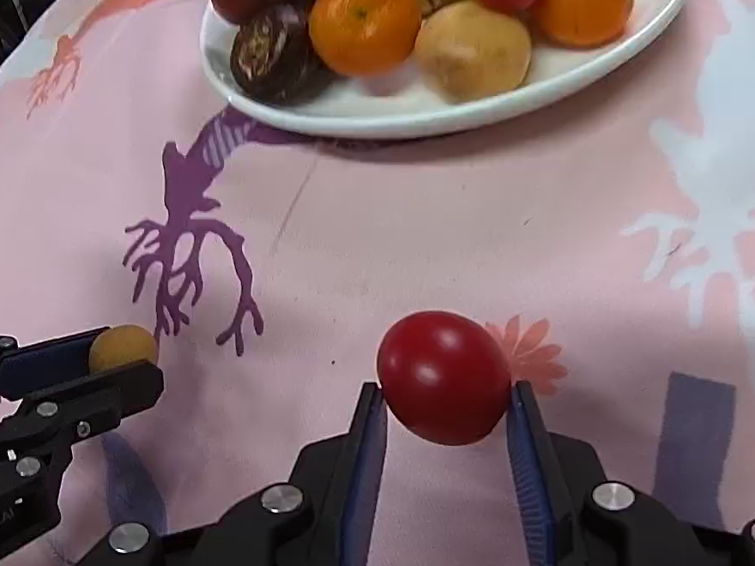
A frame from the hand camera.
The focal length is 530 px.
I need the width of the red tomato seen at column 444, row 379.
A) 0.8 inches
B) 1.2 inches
B) 1.2 inches

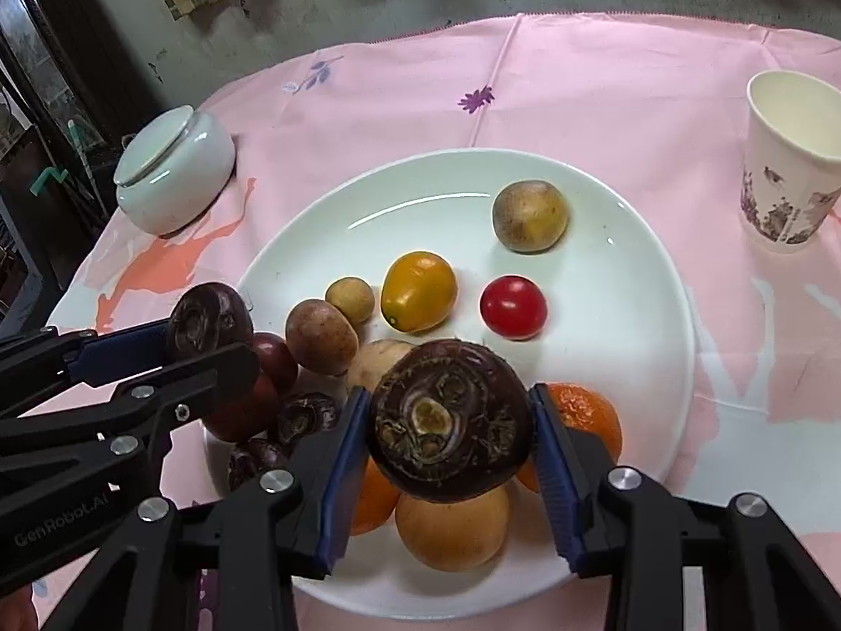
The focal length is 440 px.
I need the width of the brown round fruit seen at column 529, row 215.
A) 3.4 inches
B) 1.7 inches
B) 1.7 inches

